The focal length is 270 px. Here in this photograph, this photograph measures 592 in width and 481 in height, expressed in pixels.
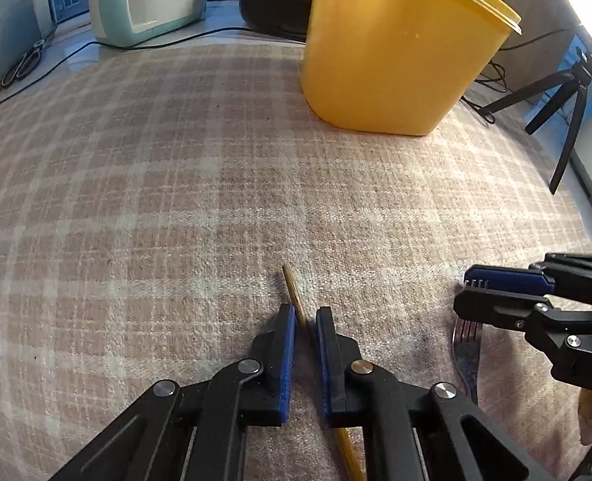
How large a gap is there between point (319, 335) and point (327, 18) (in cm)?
17.5

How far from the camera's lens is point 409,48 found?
0.123 meters

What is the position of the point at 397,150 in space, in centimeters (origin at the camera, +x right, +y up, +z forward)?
(7.9, 7.1, 19.6)

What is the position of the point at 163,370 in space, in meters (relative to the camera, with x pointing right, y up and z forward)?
(-0.062, -0.060, 0.106)

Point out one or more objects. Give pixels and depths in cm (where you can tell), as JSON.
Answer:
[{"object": "small tripod", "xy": [563, 98]}, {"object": "tall yellow container", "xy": [390, 50], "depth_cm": 12.6}, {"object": "wooden chopstick", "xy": [291, 286], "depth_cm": 13.3}, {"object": "fork", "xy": [468, 345], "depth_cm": 13.3}, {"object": "mint-green appliance", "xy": [147, 1]}]

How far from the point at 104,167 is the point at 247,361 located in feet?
0.520

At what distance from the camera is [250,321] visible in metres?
0.124

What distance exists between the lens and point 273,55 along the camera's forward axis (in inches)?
9.31

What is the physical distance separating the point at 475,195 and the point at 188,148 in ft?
0.743

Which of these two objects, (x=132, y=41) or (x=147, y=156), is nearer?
(x=147, y=156)

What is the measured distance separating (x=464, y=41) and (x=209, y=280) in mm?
206

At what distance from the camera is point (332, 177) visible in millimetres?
171

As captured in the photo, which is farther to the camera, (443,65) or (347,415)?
(443,65)

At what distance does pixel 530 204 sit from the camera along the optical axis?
213mm

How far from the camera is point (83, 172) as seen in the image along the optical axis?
142 millimetres

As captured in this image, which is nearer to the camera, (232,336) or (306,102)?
(232,336)

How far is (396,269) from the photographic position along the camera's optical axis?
0.149 metres

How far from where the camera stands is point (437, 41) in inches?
4.51
